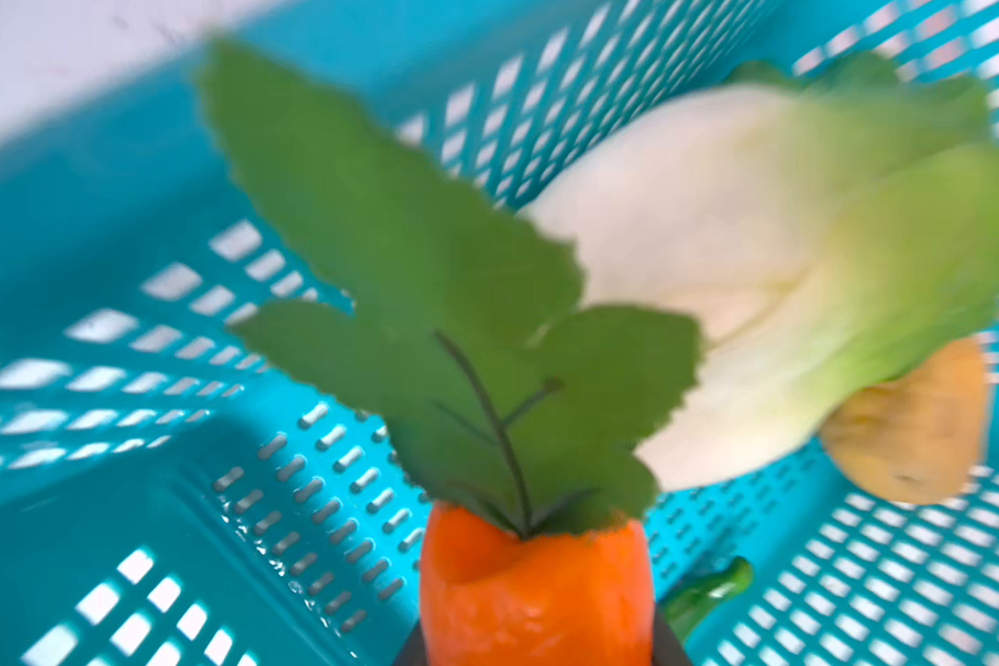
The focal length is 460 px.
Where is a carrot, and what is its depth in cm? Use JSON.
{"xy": [536, 611], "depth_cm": 6.2}
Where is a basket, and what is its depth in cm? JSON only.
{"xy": [149, 532], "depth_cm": 13.3}
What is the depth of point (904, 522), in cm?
22.2
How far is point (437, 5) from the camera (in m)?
0.06
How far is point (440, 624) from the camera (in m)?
0.07
